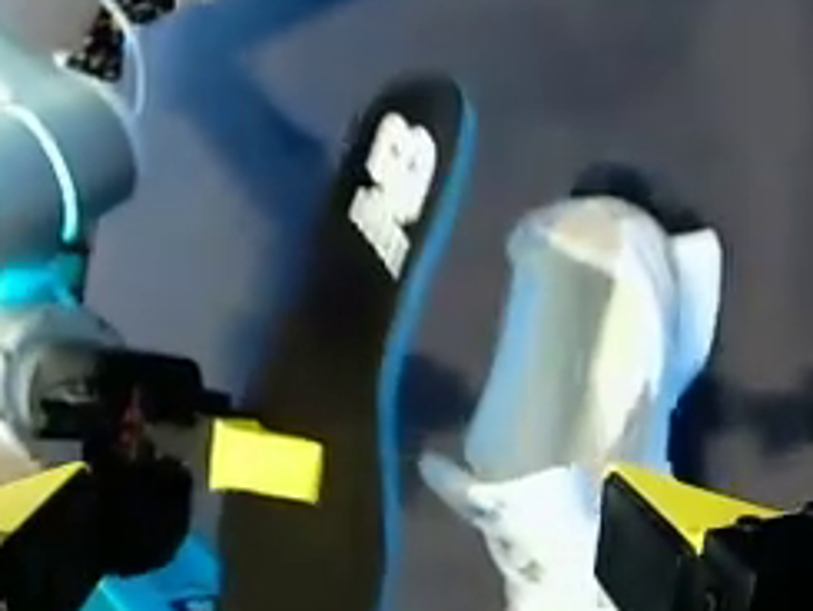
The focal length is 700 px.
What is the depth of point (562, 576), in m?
0.282
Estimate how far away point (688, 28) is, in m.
0.382
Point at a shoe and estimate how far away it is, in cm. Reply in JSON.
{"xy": [612, 303], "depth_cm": 32.7}
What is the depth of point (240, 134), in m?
0.749
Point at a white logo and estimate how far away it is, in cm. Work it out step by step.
Position in the image: (406, 161)
Edge pixels: (374, 246), (414, 126)
Size in pixels = sqrt((414 - 374)^2 + (246 - 126)^2) = 126 px
True size: about 4.7 cm
Depth = focal length * true size / size in pixels = 700 * 4.7 / 126 = 26.1 cm
